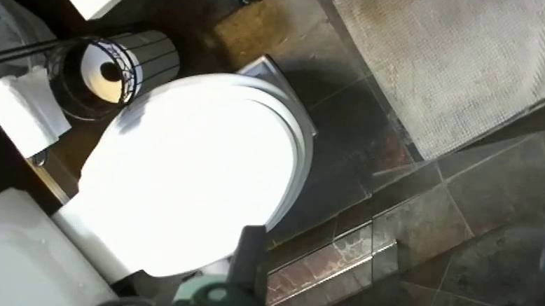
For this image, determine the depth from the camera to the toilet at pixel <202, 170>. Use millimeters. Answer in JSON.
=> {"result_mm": 1007}
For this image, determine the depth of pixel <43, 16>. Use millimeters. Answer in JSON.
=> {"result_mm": 1347}
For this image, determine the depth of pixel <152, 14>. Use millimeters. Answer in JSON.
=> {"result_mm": 1303}
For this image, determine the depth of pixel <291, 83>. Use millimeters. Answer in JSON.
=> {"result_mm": 1310}
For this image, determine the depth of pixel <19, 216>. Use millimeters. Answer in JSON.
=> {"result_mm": 1081}
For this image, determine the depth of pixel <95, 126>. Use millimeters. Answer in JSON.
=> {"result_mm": 1405}
